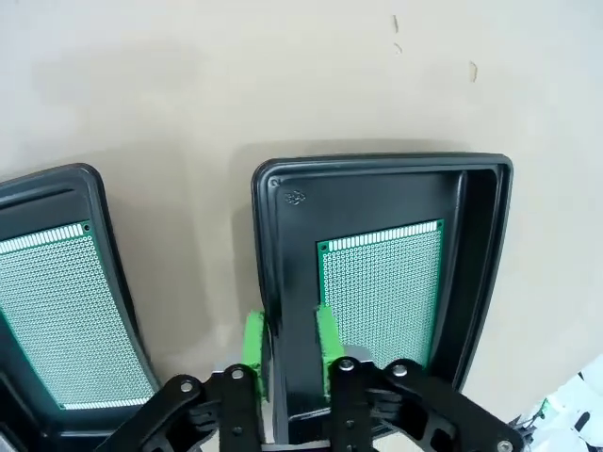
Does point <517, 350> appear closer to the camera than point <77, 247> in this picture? no
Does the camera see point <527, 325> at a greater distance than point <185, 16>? yes
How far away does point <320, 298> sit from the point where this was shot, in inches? 7.2
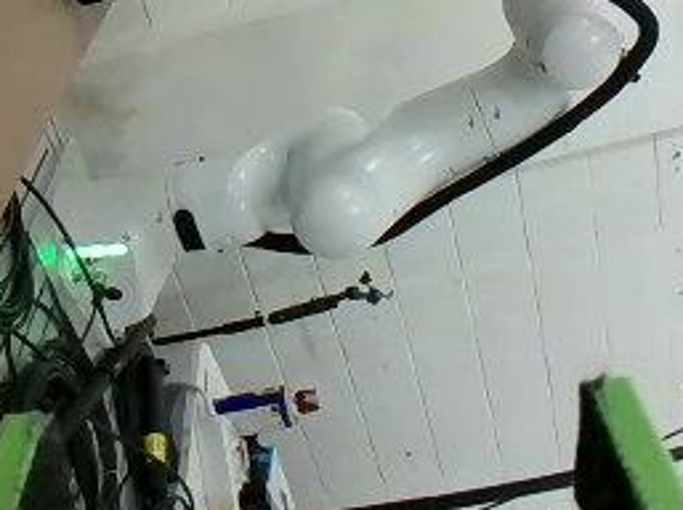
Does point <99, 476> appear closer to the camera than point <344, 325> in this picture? yes
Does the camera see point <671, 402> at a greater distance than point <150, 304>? yes
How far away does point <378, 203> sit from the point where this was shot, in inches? 42.1
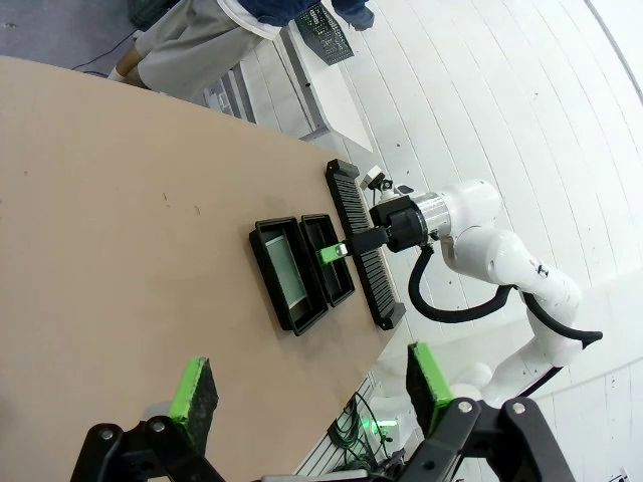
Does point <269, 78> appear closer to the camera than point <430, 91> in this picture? no
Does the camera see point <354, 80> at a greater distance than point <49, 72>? yes
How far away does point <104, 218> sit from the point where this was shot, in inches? 13.3
